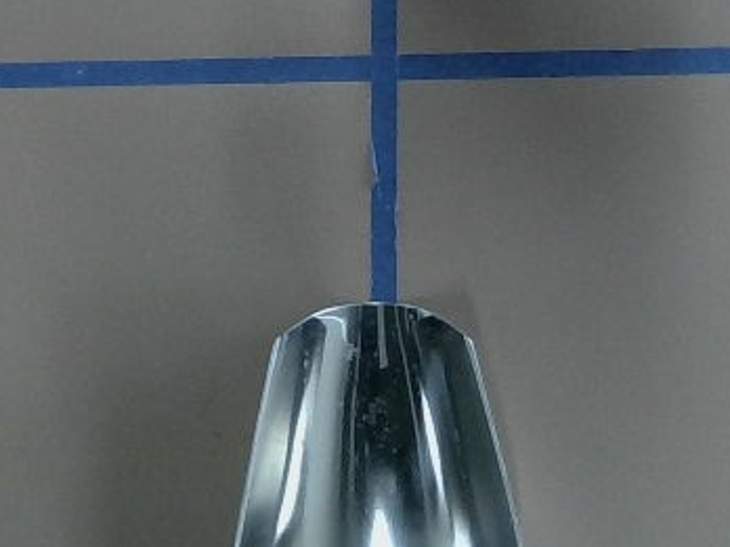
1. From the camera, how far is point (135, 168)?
Approximately 37.3cm
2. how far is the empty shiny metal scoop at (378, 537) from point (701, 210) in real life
Approximately 16.6cm
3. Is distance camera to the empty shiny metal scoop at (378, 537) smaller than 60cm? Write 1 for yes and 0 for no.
1
